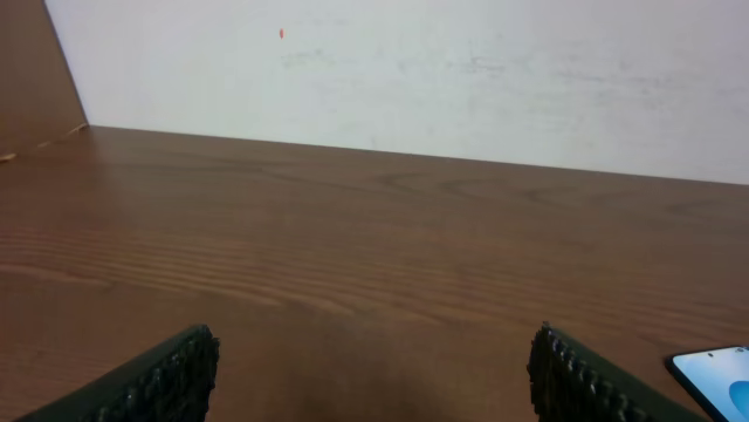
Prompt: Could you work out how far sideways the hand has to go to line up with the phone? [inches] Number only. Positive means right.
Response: 9.8

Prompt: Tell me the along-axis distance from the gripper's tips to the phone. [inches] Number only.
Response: 5.1

